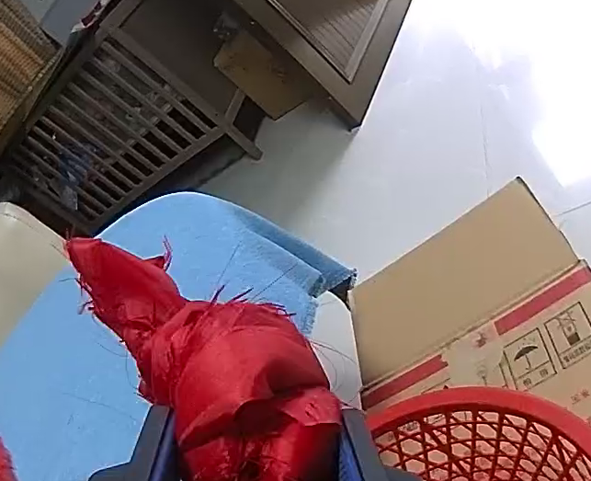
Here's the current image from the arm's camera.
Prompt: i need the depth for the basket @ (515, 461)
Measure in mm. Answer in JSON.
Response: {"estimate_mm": 293}

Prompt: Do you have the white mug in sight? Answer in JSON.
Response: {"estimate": false}

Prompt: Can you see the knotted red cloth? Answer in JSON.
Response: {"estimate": true}

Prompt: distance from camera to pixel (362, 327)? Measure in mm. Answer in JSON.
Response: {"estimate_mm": 569}

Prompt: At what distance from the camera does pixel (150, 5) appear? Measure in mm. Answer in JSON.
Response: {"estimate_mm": 2130}

